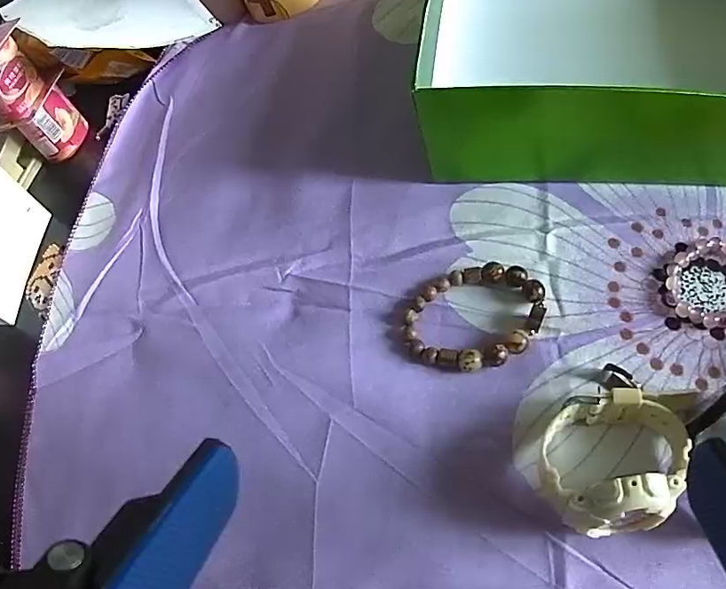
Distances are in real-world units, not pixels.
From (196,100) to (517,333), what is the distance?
304mm

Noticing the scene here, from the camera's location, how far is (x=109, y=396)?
0.973ft

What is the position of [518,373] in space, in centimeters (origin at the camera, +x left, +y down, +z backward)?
(-7.1, 3.7, -24.3)

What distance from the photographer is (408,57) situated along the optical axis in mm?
355

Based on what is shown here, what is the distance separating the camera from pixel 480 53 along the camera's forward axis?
33.7cm

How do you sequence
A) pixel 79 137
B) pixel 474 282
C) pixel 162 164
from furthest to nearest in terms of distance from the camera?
pixel 79 137
pixel 162 164
pixel 474 282

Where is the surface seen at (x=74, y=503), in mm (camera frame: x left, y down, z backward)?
(176, 121, -274)

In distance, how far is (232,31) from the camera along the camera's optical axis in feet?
1.404

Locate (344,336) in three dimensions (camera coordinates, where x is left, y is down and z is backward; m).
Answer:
(0.009, 0.021, -0.274)

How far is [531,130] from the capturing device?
0.247 m

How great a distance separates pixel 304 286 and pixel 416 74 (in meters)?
0.124

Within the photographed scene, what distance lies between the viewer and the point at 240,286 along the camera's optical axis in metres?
0.304

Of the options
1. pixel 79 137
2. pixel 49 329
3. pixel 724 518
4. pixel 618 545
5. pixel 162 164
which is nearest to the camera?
pixel 724 518

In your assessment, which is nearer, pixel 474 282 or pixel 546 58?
pixel 474 282

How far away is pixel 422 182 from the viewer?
30.3cm

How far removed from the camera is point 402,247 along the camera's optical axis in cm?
28.8

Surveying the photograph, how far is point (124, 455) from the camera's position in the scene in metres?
0.278

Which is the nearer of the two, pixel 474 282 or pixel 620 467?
pixel 620 467

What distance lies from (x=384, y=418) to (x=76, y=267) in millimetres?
247

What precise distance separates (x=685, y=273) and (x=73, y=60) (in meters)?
0.460

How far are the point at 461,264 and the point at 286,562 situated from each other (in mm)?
171

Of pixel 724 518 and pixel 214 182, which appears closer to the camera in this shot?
pixel 724 518

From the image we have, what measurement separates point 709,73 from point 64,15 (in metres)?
0.506
